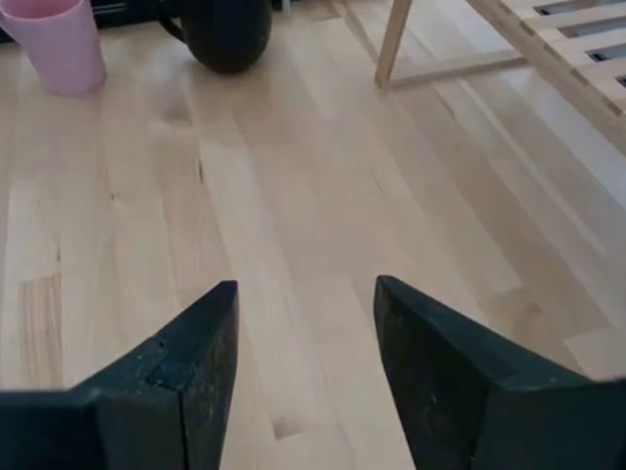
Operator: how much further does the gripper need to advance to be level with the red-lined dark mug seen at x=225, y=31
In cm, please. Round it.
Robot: approximately 41 cm
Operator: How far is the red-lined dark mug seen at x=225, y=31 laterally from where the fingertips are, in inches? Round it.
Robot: left: 2 in
